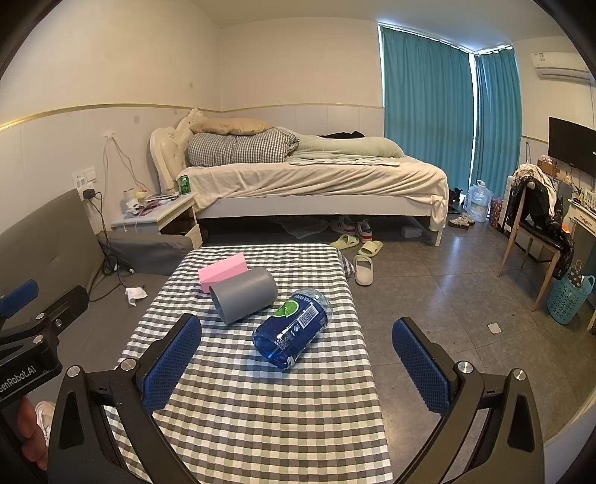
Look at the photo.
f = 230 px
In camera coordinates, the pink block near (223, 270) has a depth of 41.1 centimeters.
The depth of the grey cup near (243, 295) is 34.6 centimeters.
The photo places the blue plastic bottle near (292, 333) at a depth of 27.1 centimeters.
